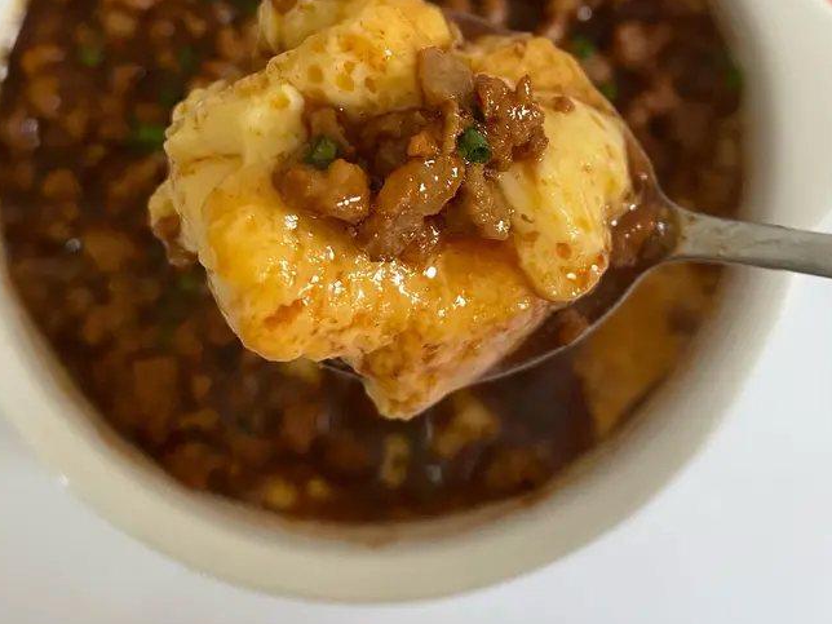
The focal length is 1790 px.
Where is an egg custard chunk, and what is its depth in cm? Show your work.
Location: (390, 185)
Edges: (169, 138), (607, 231)
Size in pixels = √((607 − 169)² + (231 − 138)²) = 448 px
Real size ≈ 6.6 cm
Depth = focal length × real size ÷ size in pixels = 1790 × 6.6 ÷ 448 = 26.4 cm
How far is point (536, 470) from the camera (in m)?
0.32
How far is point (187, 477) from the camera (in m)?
0.31
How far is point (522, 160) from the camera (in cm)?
26.5
